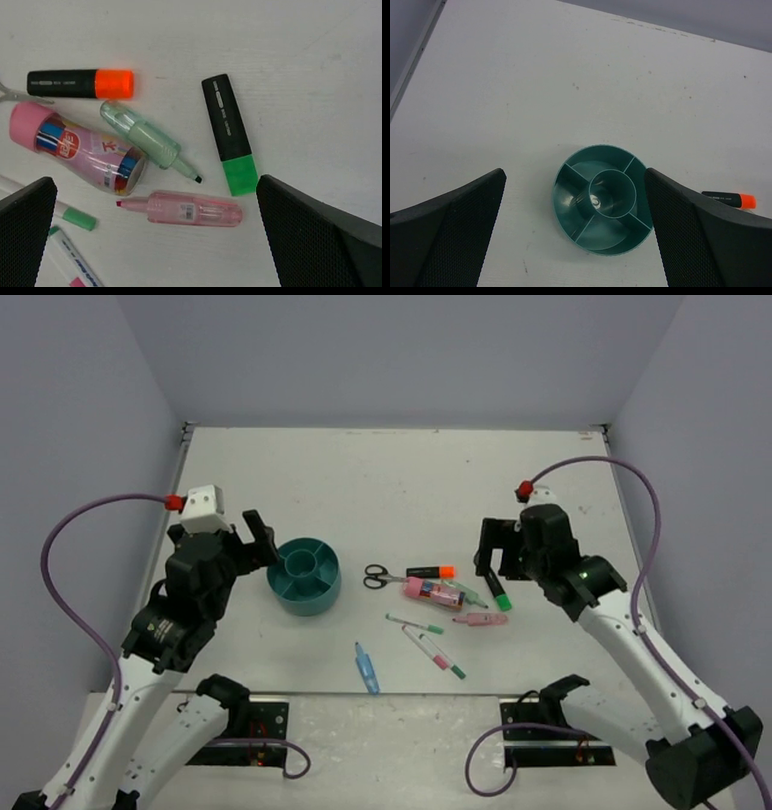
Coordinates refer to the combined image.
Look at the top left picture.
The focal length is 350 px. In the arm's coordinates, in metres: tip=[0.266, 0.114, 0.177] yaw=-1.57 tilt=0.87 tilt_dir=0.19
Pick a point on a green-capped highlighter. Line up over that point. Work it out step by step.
Green-capped highlighter: at (228, 132)
Going straight down, the gripper lands at: (199, 150)
Error right in the image ≈ 0.026 m
Error up in the image ≈ 0.016 m
Image right, in the arm's axes = (cos(yaw), sin(yaw)) = (cos(-1.57), sin(-1.57)) = (0.001, -1.000)
Image up, in the arm's axes = (-sin(yaw), cos(yaw)) = (1.000, 0.001)
Move = error right * image right + error up * image up = 0.026 * (0.001, -1.000) + 0.016 * (1.000, 0.001) = (0.016, -0.026) m
Target = tip + move = (0.266, 0.114) + (0.016, -0.026) = (0.282, 0.088) m
Length of the move = sqrt(0.016^2 + (-0.026)^2) = 0.031 m
Lined up to begin with (within 0.02 m)? 0.031 >= 0.02, so no
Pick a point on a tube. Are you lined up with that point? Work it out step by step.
Tube: at (78, 147)
Going straight down, the gripper lands at: (199, 150)
Error right in the image ≈ -0.099 m
Error up in the image ≈ 0.004 m
Image right, in the arm's axes = (cos(yaw), sin(yaw)) = (cos(-1.57), sin(-1.57)) = (0.001, -1.000)
Image up, in the arm's axes = (-sin(yaw), cos(yaw)) = (1.000, 0.001)
Move = error right * image right + error up * image up = -0.099 * (0.001, -1.000) + 0.004 * (1.000, 0.001) = (0.004, 0.099) m
Target = tip + move = (0.266, 0.114) + (0.004, 0.099) = (0.270, 0.213) m
Length of the move = sqrt(0.004^2 + 0.099^2) = 0.099 m
Lined up (within 0.02 m)? 0.099 >= 0.02, so no
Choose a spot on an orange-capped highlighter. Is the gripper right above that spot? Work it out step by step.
Orange-capped highlighter: at (80, 83)
Going straight down, the gripper lands at: (199, 150)
Error right in the image ≈ -0.107 m
Error up in the image ≈ 0.062 m
Image right, in the arm's axes = (cos(yaw), sin(yaw)) = (cos(-1.57), sin(-1.57)) = (0.001, -1.000)
Image up, in the arm's axes = (-sin(yaw), cos(yaw)) = (1.000, 0.001)
Move = error right * image right + error up * image up = -0.107 * (0.001, -1.000) + 0.062 * (1.000, 0.001) = (0.062, 0.107) m
Target = tip + move = (0.266, 0.114) + (0.062, 0.107) = (0.328, 0.221) m
Length of the move = sqrt(0.062^2 + 0.107^2) = 0.124 m
Lined up (within 0.02 m)? 0.124 >= 0.02, so no
